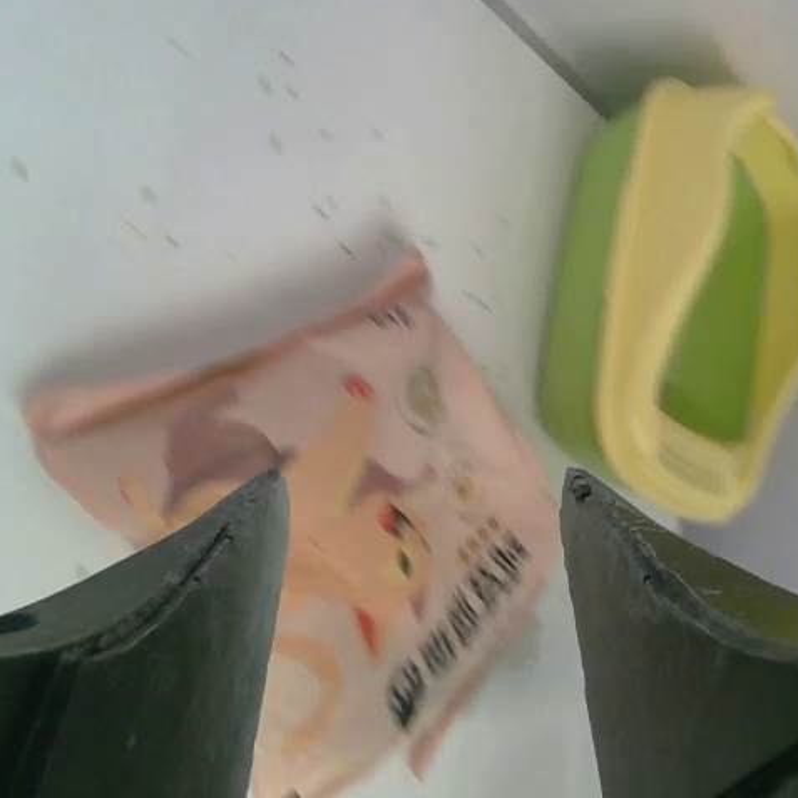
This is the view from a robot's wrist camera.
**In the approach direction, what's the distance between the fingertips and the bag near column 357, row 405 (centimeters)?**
~17.7 cm.

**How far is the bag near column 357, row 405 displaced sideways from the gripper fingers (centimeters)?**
4.1 cm left.

